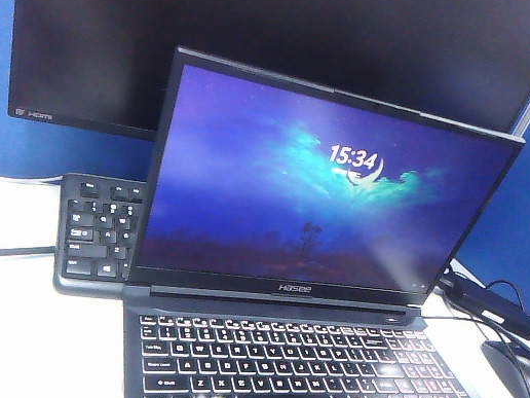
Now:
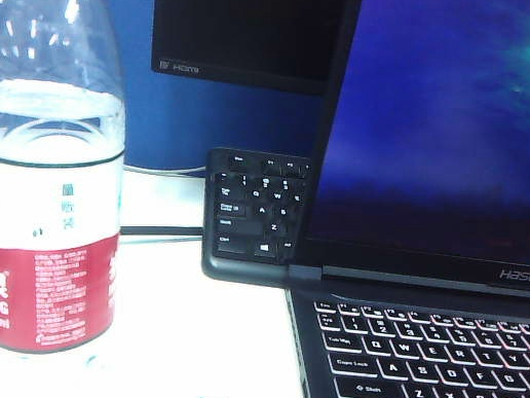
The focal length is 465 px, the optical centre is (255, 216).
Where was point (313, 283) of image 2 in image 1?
[143, 299]
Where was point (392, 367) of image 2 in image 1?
[187, 365]
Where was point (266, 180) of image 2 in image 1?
[113, 206]
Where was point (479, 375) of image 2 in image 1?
[245, 365]
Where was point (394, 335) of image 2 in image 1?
[195, 339]
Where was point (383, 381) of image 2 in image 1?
[178, 375]
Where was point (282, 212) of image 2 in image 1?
[125, 236]
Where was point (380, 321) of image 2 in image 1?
[187, 328]
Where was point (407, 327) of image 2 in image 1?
[205, 332]
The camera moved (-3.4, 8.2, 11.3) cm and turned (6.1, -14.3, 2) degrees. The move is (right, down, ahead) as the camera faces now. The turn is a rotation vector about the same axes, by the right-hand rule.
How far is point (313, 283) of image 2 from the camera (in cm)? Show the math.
Same point in image 1: (143, 299)
Lens distortion: small
Without the rotation = (143, 299) rotated by (-6.1, 14.3, -2) degrees = (264, 350)
Disparity in y = 350 - 283 = 67 px
Pixels from centre = 350 - 216 = 134 px
Depth = (focal length * move down - pixels from centre * move ahead) / disparity = (465 * 8.2 - 134 * 11.3) / 67 = (3813 - 1514.2) / 67 = 2298.8 / 67 = 34.3 cm
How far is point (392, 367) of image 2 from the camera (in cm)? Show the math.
Same point in image 1: (187, 365)
Lens distortion: small
Without the rotation = (187, 365) rotated by (-6.1, 14.3, -2) degrees = (310, 422)
Disparity in x = 310 - 392 = -82 px
Pixels from centre = 310 - 255 = 55 px
Depth = (focal length * move right - pixels from centre * move ahead) / disparity = (465 * (-3.4) - 55 * 11.3) / (-82) = (-1581 - 621.5) / (-82) = -2202.5 / (-82) = 26.9 cm
